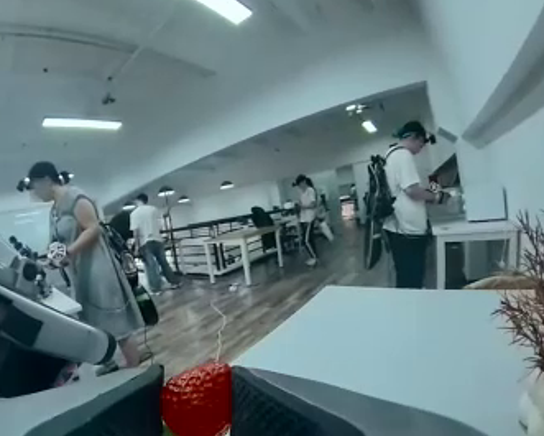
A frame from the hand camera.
1. strawberry visible? Write 1 for yes and 0 for no.
1
